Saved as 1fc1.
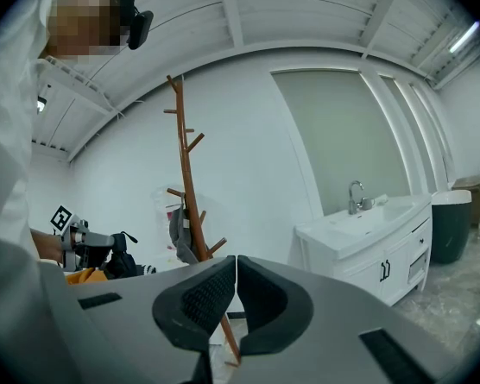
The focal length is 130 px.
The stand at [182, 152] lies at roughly 0.46 meters from the camera.
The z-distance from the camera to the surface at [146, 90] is 1.18 meters.
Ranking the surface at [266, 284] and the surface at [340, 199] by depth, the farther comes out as the surface at [340, 199].
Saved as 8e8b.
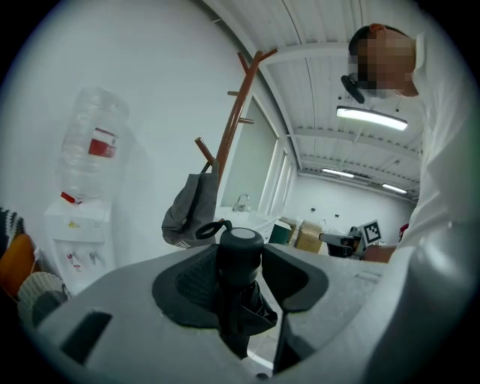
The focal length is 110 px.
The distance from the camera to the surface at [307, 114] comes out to 1.91 meters.
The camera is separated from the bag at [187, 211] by 0.25 meters.
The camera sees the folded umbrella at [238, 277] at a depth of 0.10 meters.
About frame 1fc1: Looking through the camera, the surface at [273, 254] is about 0.98 meters away.
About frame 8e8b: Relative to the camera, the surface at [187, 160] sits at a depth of 0.85 meters.
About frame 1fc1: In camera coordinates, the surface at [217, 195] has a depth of 1.07 meters.
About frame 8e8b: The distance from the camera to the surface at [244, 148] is 1.60 meters.
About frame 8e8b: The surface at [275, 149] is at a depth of 2.71 meters.
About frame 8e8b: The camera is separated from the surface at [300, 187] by 4.87 meters.
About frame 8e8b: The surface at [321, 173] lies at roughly 4.37 meters from the camera.
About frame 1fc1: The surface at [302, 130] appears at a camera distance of 1.12 meters.
